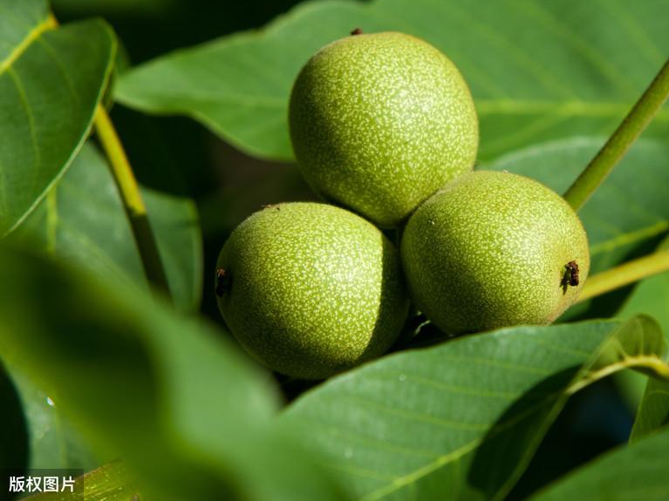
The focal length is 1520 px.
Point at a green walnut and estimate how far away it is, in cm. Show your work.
Pixel: (381, 125)
Endpoints: (299, 74), (467, 171)
Span in pixels = √((467 - 299)² + (171 - 74)²) = 194 px
True span ≈ 4.1 cm
Depth = focal length × true span / span in pixels = 1520 × 4.1 / 194 = 32.1 cm
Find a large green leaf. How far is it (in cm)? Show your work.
Pixel: (109, 232)
Endpoints: (44, 199), (200, 264)
Span in pixels = √((200 - 44)² + (264 - 199)²) = 169 px
True span ≈ 4.2 cm
Depth = focal length × true span / span in pixels = 1520 × 4.2 / 169 = 37.8 cm
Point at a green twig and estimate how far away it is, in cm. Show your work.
Pixel: (131, 199)
Endpoints: (98, 105), (164, 293)
Span in pixels = √((164 - 98)² + (293 - 105)²) = 199 px
True span ≈ 4.5 cm
Depth = focal length × true span / span in pixels = 1520 × 4.5 / 199 = 34.4 cm
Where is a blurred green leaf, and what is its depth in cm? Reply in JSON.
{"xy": [627, 189], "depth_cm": 38.5}
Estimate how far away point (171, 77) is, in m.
0.390
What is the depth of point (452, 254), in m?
0.306
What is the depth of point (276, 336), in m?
0.306
